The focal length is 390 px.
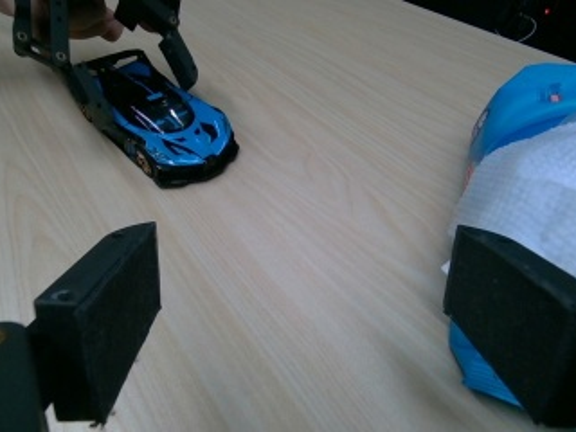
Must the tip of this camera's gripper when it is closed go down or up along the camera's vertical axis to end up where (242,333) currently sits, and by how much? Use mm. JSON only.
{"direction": "down", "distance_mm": 47}

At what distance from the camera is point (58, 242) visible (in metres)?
0.21

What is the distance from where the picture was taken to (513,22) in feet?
5.42

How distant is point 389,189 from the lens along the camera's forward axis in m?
0.27

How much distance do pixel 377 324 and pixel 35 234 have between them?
19.5 centimetres

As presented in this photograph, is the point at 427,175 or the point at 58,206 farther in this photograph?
the point at 427,175

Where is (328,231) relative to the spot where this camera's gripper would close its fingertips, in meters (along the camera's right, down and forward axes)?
(0.022, 0.001, 0.122)

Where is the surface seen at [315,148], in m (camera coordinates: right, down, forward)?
(0.020, -0.050, 0.295)

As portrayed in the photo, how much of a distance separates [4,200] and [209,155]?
13.1cm

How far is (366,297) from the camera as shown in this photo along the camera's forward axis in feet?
0.67

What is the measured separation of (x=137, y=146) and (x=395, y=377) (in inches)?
7.92

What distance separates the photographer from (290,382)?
0.17 metres

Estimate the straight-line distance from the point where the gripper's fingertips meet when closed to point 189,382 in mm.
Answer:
94

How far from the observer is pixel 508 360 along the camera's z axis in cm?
8.1

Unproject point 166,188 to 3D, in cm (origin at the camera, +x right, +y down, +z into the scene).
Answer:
(-8.0, -1.8, 25.1)

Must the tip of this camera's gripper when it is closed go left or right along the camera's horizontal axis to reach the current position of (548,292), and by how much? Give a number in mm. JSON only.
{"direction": "right", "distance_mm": 44}

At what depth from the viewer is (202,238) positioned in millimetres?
223

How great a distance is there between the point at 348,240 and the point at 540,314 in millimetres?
159

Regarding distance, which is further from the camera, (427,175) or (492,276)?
(427,175)

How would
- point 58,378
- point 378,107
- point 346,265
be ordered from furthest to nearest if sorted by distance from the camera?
point 378,107 → point 346,265 → point 58,378

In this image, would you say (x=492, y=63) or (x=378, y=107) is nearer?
(x=378, y=107)

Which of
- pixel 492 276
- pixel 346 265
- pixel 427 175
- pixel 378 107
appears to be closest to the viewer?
pixel 492 276

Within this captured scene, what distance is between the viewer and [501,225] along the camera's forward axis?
15.9 cm

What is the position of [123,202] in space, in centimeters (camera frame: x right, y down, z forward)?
(-10.3, -0.8, 23.9)

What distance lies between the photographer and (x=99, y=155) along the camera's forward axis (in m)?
0.27

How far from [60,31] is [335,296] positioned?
0.762 ft
